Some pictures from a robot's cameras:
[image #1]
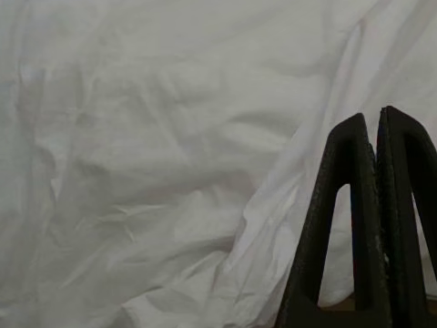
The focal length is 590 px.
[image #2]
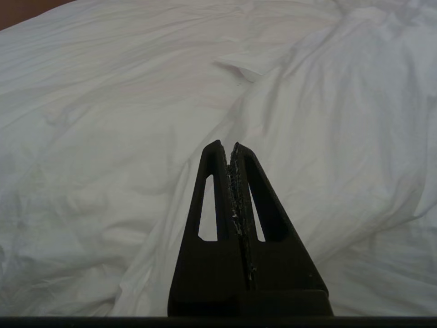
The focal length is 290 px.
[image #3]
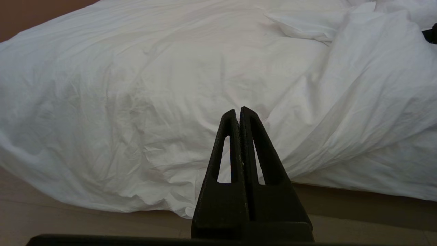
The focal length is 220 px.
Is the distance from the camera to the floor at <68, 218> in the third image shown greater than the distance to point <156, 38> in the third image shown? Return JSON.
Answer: {"estimate": true}
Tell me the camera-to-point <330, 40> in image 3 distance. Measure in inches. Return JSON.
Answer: {"estimate_in": 19.8}
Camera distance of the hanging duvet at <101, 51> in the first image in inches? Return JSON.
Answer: {"estimate_in": 21.6}
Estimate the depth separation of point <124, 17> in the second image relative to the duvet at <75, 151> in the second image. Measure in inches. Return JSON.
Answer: {"estimate_in": 22.0}
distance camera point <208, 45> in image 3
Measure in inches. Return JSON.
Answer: {"estimate_in": 22.1}
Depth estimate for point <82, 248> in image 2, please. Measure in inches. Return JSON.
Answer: {"estimate_in": 14.9}
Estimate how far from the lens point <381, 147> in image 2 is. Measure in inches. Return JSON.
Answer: {"estimate_in": 13.9}
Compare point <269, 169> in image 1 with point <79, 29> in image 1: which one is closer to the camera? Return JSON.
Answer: {"estimate": "point <269, 169> in image 1"}
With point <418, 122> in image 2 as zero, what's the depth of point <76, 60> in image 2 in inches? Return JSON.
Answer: {"estimate_in": 12.2}
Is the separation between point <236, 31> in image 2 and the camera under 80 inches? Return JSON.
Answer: {"estimate": true}
